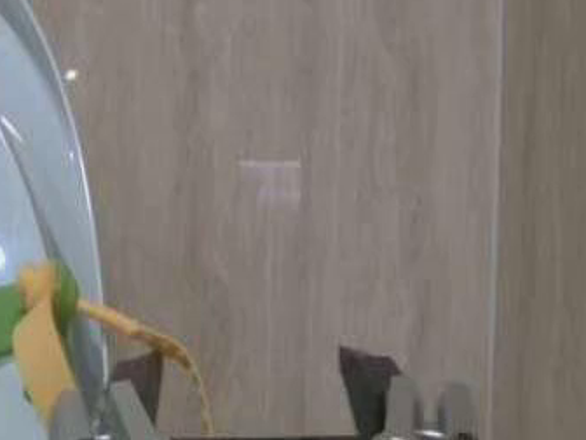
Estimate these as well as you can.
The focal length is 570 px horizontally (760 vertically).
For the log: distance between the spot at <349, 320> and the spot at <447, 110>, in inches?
Somewhere around 7.5 inches.
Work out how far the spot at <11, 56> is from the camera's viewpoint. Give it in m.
0.279 meters, roughly.
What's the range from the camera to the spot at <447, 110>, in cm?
About 60.2 centimeters.
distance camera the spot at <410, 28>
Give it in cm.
About 59.9 centimeters.
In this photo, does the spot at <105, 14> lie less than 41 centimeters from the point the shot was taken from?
no
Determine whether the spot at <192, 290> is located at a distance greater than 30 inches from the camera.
no
